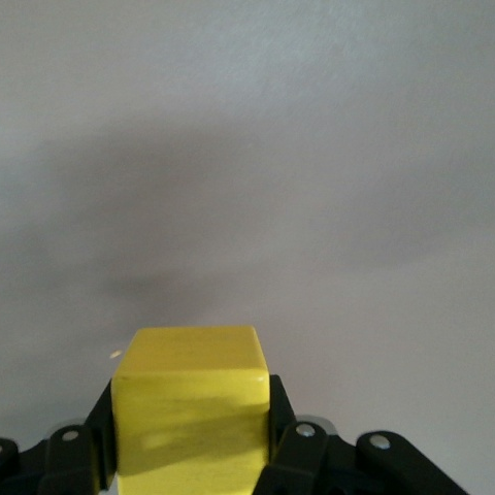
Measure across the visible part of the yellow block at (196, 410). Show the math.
Physical span ~ 5.0 cm
Opposite edges: (113, 410), (267, 410)
Span in pixels = 267 - 113 = 154 px
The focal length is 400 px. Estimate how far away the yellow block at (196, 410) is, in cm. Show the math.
Depth = focal length * physical span / span in pixels = 400 * 5.0 / 154 = 13.0 cm
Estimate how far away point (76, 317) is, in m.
0.309
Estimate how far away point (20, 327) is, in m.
0.311
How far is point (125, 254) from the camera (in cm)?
29.2
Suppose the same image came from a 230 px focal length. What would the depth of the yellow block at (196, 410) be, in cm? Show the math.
Depth = focal length * physical span / span in pixels = 230 * 5.0 / 154 = 7.5 cm
